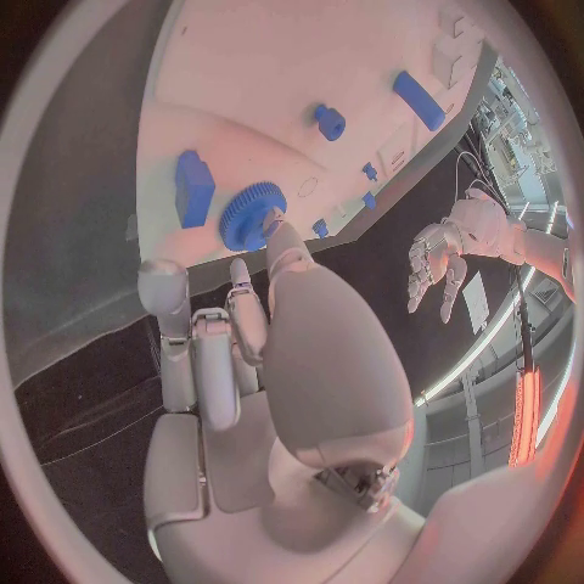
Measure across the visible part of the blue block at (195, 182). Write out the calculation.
Real size ≈ 3.2 cm
Edges: (195, 151), (195, 226)
Size in the image = 226 − 151 = 75 px
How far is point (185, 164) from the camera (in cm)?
5.8
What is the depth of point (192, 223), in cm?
6.7
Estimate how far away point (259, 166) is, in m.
0.100
